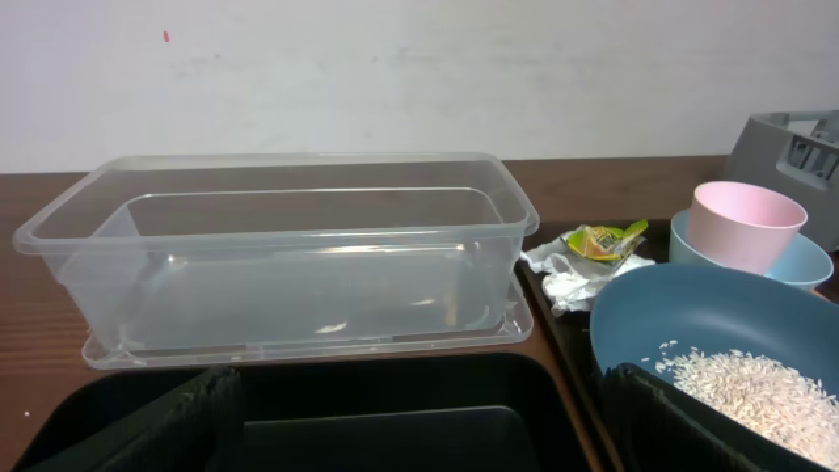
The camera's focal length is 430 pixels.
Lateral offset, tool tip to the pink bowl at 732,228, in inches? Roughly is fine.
9 right
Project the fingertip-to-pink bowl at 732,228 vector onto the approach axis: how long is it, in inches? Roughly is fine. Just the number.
9
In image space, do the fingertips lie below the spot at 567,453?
no
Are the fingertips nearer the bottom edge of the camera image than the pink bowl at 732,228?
yes
